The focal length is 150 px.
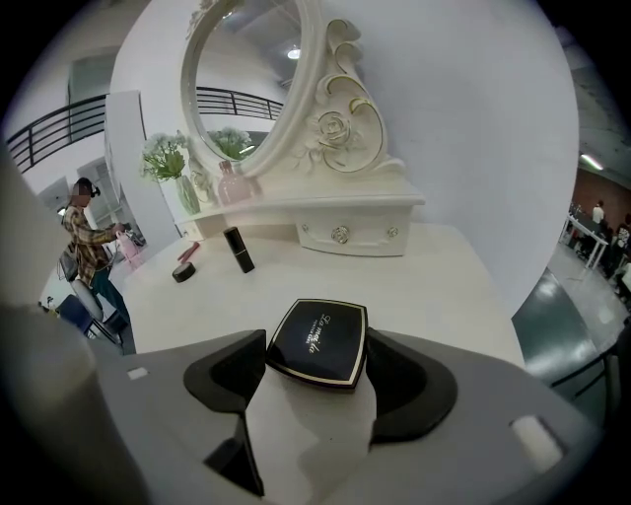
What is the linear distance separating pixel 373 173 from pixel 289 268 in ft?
0.724

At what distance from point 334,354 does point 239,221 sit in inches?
19.01

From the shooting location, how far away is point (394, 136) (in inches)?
7.96

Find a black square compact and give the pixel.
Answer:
[317, 342]

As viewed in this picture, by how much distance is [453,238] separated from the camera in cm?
21.1

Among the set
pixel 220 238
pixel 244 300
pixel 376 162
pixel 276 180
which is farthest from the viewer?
pixel 220 238

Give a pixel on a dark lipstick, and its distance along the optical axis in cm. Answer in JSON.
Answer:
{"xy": [238, 250], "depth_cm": 20.7}

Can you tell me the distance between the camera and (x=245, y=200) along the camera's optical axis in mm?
313

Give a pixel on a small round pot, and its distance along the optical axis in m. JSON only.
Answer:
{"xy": [182, 273], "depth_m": 0.236}

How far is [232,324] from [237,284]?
2.76 inches

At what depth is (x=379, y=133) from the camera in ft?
0.645

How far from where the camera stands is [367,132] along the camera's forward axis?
20.2 centimetres

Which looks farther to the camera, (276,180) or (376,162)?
(276,180)

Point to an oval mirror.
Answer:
(247, 80)

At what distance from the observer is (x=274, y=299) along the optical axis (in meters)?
0.171

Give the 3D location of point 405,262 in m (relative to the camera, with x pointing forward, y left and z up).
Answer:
(0.184, -0.120, -0.009)

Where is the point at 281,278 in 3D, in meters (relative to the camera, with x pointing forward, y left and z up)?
(0.200, 0.048, -0.031)

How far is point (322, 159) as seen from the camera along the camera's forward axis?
0.851 feet

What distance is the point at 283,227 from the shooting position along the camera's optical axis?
1.164ft

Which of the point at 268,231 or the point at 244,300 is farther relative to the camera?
the point at 268,231

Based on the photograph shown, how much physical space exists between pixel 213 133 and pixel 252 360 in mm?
589
